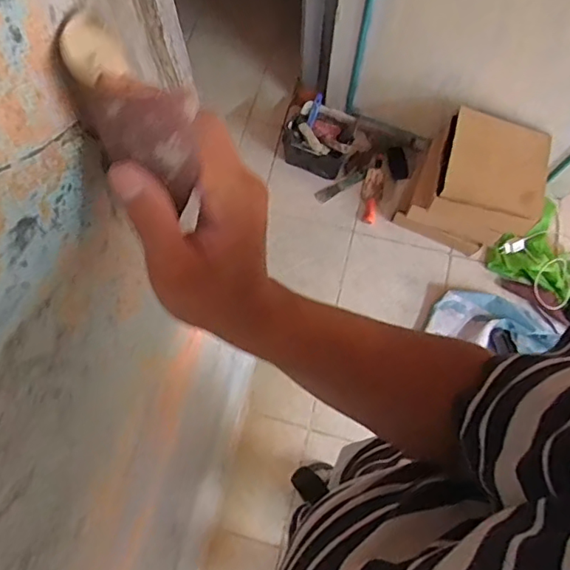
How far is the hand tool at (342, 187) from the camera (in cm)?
168.6
